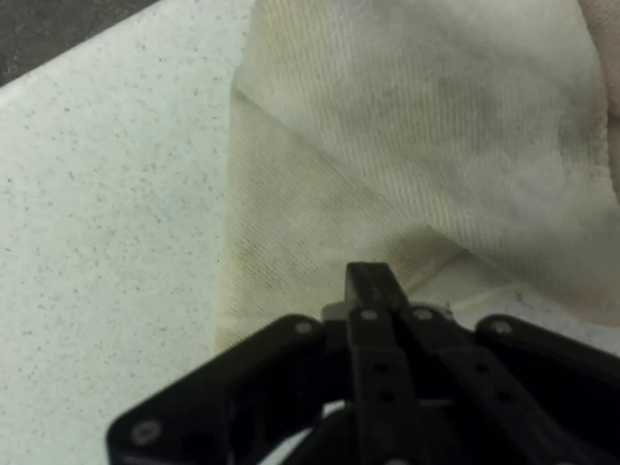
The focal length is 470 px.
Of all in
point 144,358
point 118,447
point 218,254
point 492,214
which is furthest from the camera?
point 144,358

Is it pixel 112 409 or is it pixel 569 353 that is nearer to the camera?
pixel 569 353

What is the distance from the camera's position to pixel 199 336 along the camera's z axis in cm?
24.2

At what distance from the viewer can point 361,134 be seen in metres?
0.174

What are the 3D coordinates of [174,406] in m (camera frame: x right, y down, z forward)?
(-0.027, 0.034, 0.091)

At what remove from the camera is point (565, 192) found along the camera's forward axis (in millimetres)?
178

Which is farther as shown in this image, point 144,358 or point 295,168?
point 144,358

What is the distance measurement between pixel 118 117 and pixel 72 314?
0.109m

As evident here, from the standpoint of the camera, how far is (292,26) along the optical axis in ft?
0.543

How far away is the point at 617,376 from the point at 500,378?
29 mm

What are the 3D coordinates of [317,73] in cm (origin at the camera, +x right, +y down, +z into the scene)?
(0.2, -5.6, 16.8)

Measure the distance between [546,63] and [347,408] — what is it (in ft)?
0.456

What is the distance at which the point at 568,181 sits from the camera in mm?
178

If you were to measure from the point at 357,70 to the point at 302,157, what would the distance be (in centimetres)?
3.9

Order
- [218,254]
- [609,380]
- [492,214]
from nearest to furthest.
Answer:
[609,380] → [492,214] → [218,254]

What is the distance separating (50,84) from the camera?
19.6 centimetres

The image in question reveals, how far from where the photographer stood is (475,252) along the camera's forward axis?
0.606 ft

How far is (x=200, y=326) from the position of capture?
23.9cm

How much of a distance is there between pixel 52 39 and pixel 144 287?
1064 millimetres

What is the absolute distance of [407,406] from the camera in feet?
0.289

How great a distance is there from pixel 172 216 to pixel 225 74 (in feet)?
0.226

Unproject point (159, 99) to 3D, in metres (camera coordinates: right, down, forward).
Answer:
(-0.063, -0.056, 0.196)
